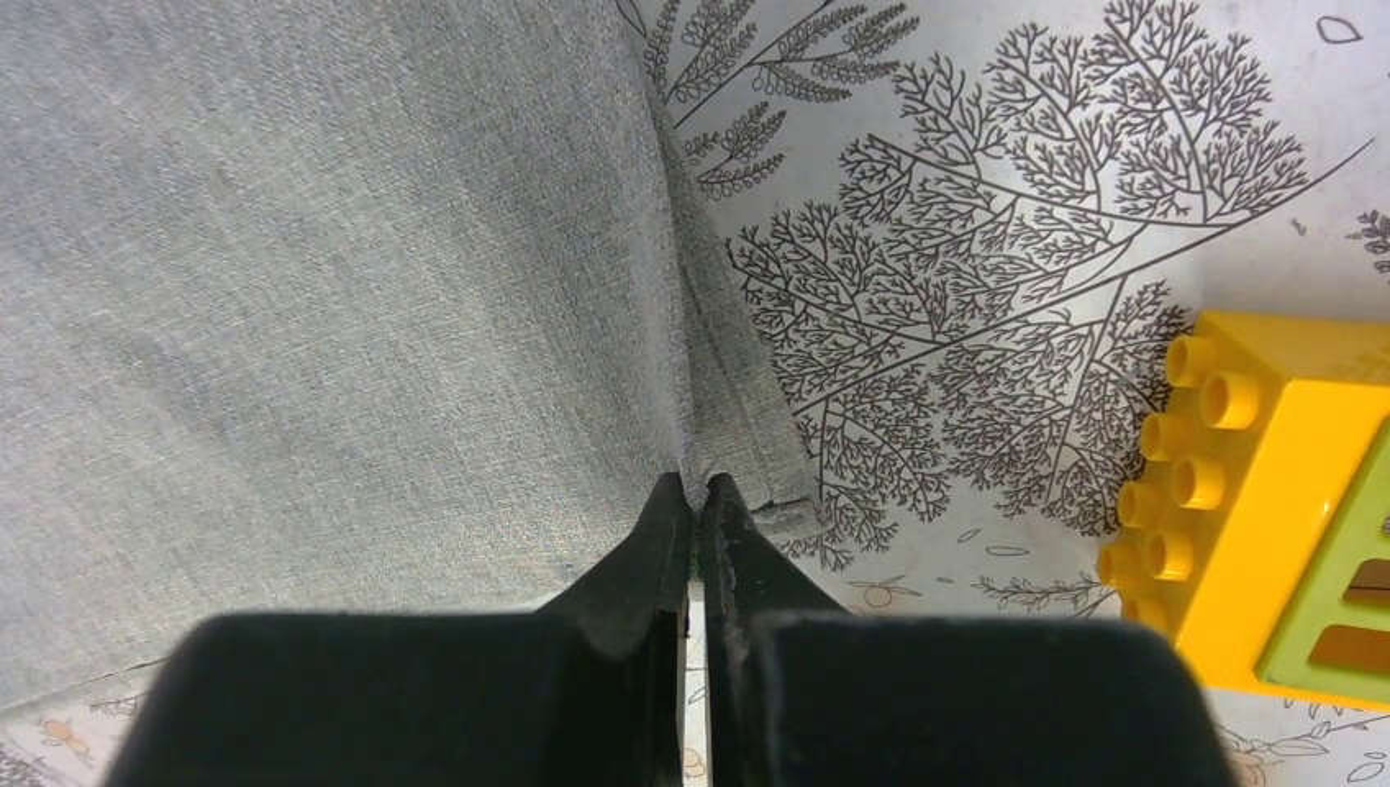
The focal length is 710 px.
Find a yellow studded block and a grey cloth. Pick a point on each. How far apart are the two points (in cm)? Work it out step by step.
Yellow studded block: pixel (1261, 435), depth ~ 11.0 cm
Grey cloth: pixel (379, 343), depth ~ 16.3 cm
Gap across the image ~ 16.4 cm
Depth gap = 16.3 - 11.0 = 5.3 cm
Straight-line distance = sqrt(gap across the image**2 + depth gap**2) = sqrt(16.4**2 + 5.3**2) = 17.2 cm
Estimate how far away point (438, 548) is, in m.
0.185
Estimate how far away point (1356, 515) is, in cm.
11.1
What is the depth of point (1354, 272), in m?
0.125
